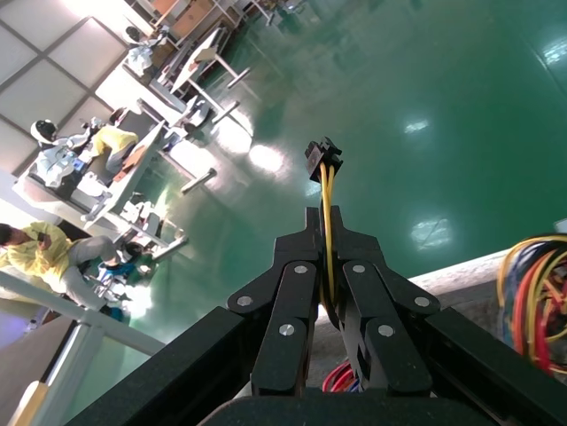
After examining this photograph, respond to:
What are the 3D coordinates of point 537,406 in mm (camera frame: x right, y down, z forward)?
(50, 38, 72)

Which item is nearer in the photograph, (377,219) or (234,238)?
(377,219)

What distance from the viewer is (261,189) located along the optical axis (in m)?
3.243

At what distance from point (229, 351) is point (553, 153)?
72.56 inches

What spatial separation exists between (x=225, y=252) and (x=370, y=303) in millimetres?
3071

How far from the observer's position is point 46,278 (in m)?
3.795

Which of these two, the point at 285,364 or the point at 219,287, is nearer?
the point at 285,364

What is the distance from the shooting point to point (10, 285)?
0.705 meters

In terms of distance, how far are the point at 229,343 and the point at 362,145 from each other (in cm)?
254.3

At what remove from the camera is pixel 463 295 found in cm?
42.9

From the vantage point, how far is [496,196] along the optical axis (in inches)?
63.84

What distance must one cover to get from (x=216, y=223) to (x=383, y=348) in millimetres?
3460

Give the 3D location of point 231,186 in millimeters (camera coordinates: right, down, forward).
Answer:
(-484, -246, 3675)

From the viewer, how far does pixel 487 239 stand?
1.550 metres

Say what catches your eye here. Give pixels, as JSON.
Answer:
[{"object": "black connector", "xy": [323, 159]}]

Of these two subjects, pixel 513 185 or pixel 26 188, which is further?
pixel 26 188

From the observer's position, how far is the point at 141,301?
12.441ft

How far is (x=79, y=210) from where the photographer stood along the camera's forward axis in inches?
152.09
